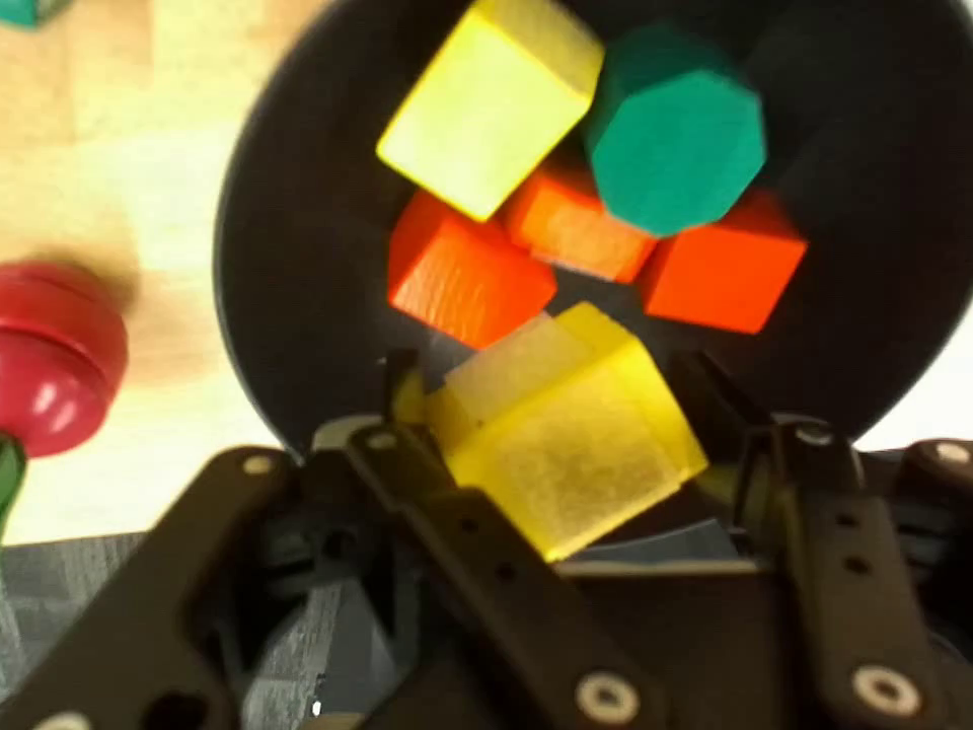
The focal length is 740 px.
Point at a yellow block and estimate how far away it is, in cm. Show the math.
Pixel: (499, 99)
Endpoints: (435, 57), (558, 142)
Size in pixels = √((558 - 435)² + (142 - 57)²) = 150 px
Physical size ≈ 3.3 cm
Depth = focal length · physical size / size in pixels = 740 · 3.3 / 150 = 16.3 cm
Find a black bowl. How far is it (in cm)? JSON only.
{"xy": [869, 69], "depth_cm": 16.4}
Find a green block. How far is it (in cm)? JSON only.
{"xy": [675, 118], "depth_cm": 16.6}
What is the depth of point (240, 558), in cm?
9.9
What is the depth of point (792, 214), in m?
0.204
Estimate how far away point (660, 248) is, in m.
0.200
